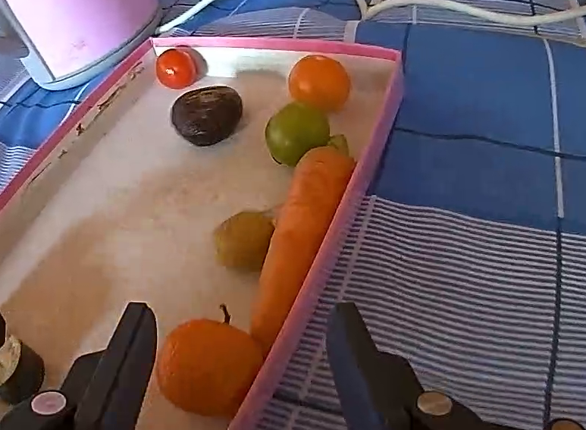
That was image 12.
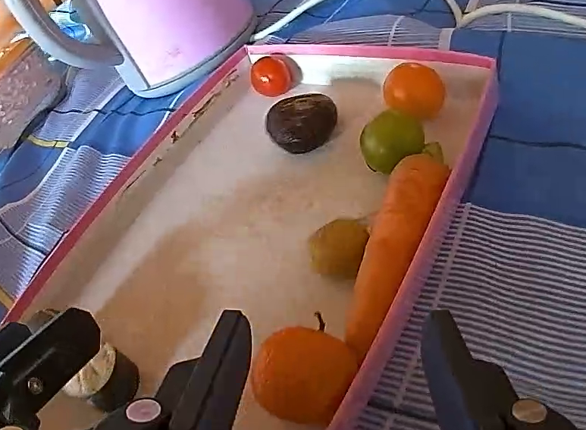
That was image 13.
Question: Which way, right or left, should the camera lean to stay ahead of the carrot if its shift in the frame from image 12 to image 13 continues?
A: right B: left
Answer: A

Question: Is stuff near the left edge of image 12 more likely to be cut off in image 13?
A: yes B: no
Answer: B

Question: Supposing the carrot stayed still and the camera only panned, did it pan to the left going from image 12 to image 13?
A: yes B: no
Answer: A

